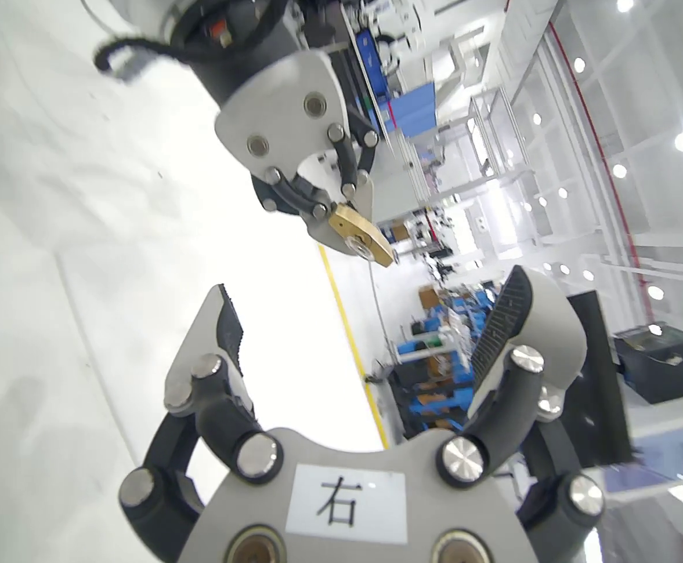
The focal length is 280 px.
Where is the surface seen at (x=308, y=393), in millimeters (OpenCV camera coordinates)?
(-47, 170, 423)

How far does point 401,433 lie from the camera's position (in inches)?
106.19

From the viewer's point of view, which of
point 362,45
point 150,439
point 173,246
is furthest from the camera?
point 362,45

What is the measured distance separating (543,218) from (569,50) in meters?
3.259

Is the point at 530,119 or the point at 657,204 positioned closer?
the point at 657,204

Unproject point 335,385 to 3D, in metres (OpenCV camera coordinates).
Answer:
(-0.007, 0.188, 0.503)

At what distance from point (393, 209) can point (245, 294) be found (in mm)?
3240

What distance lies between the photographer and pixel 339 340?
56.4cm

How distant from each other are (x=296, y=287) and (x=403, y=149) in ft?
10.776

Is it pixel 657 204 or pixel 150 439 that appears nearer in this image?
pixel 150 439

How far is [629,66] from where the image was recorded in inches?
135.69

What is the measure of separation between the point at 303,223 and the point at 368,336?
90.86 inches

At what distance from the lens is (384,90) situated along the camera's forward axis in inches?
118.94

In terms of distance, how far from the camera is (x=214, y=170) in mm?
373

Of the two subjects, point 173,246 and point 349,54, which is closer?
point 173,246

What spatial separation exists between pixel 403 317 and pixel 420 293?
69.87 inches

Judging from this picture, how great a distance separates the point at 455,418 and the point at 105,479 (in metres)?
2.785

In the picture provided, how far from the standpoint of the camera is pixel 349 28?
3248 millimetres

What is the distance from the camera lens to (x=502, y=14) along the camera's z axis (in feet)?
16.281

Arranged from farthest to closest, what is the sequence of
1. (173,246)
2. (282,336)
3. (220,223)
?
(282,336)
(220,223)
(173,246)

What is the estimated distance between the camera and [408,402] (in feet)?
8.364

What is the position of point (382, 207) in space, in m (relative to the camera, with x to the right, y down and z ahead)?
(0.531, -0.914, 3.435)

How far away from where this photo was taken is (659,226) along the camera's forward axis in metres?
3.997
